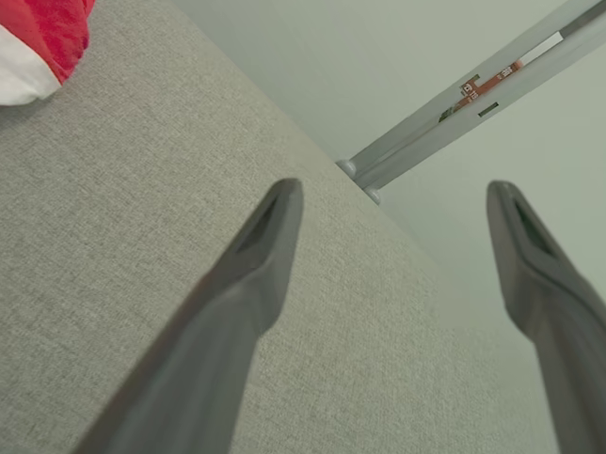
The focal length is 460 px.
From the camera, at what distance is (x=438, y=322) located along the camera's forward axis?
1.432ft

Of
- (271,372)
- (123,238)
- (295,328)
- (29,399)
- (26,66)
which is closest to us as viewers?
(29,399)

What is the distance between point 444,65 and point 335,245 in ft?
1.388

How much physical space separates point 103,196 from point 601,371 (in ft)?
0.775

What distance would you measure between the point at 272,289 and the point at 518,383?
20.36 inches

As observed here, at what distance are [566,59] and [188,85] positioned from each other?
0.551 meters

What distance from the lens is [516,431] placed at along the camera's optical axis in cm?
43.9

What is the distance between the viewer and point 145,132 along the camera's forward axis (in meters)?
0.287

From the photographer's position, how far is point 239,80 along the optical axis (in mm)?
413

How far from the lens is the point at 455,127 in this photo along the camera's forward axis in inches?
27.55

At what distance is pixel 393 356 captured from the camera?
0.352 m

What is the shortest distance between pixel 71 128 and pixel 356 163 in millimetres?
574

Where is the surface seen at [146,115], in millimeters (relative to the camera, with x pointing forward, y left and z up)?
(295, 95, 70)

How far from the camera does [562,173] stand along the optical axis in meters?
0.706

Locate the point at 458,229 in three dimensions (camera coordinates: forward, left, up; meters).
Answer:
(0.817, -0.286, -0.007)

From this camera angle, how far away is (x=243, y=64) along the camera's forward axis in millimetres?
713

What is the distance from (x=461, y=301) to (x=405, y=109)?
1.087 ft

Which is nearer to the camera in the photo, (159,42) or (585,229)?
(159,42)

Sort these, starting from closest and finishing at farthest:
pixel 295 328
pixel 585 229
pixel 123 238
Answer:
pixel 123 238 < pixel 295 328 < pixel 585 229

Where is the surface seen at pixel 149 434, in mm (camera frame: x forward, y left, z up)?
(62, 18, -25)

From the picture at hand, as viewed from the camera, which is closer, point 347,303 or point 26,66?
point 26,66

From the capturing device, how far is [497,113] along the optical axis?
669 millimetres

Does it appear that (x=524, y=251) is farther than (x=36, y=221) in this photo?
No
